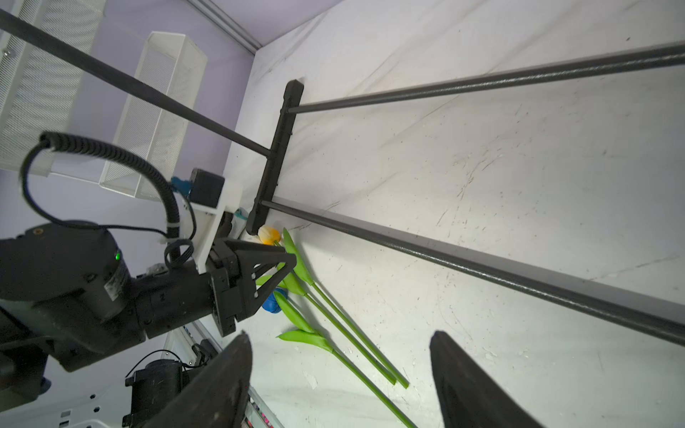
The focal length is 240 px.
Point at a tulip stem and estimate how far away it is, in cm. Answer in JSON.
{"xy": [379, 366], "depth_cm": 28.3}
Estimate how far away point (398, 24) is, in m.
0.378
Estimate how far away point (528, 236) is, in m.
0.223
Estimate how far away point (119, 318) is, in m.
0.197
